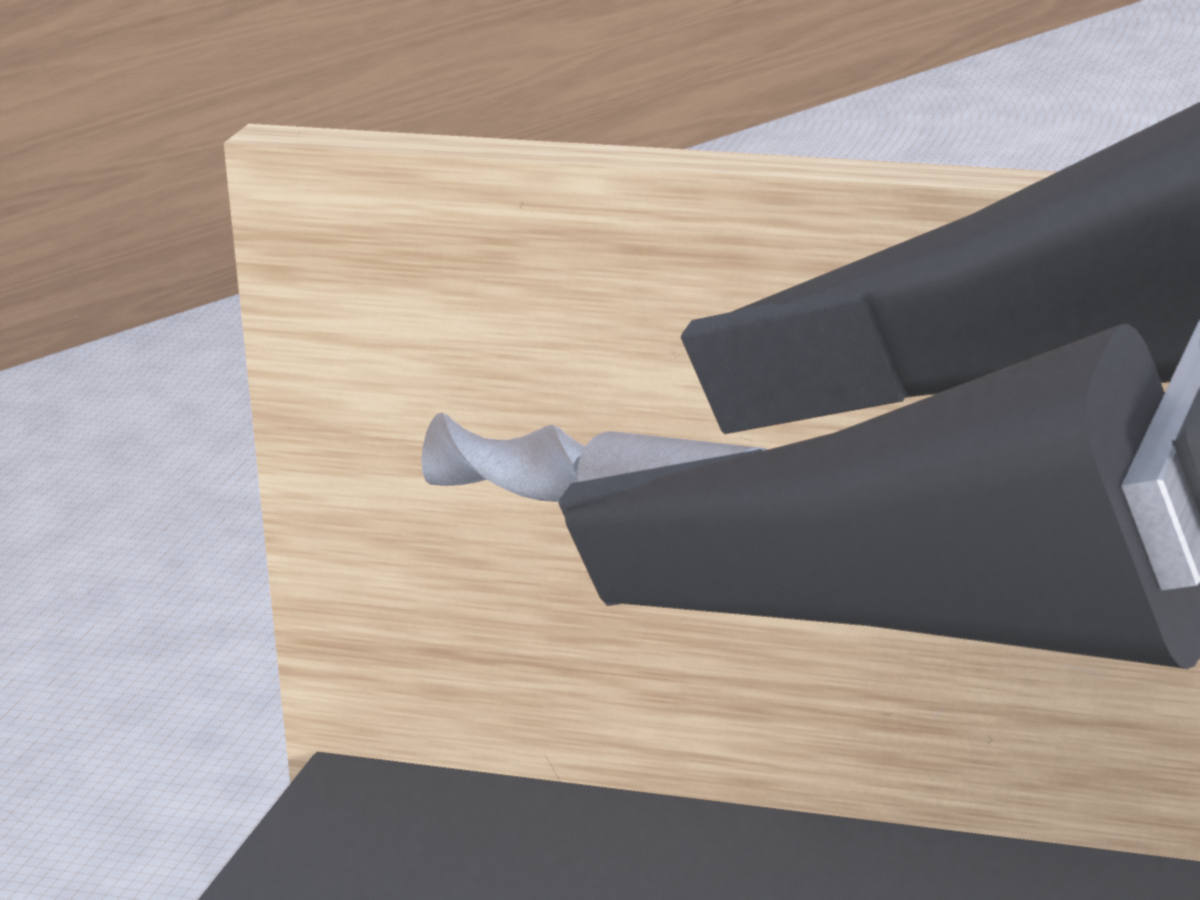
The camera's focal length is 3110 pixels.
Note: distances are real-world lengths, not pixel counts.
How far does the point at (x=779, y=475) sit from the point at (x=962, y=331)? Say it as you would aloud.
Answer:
Seven centimetres.
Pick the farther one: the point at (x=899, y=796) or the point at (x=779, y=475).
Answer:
The point at (x=899, y=796).
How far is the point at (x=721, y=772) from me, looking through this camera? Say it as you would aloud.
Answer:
One hundred six centimetres.
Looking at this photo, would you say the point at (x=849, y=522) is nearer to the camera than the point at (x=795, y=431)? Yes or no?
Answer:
Yes.
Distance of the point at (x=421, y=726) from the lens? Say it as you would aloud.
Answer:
One hundred nine centimetres.
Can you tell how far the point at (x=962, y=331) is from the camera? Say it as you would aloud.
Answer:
Fifty centimetres.
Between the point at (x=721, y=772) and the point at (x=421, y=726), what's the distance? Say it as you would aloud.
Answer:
Eleven centimetres.
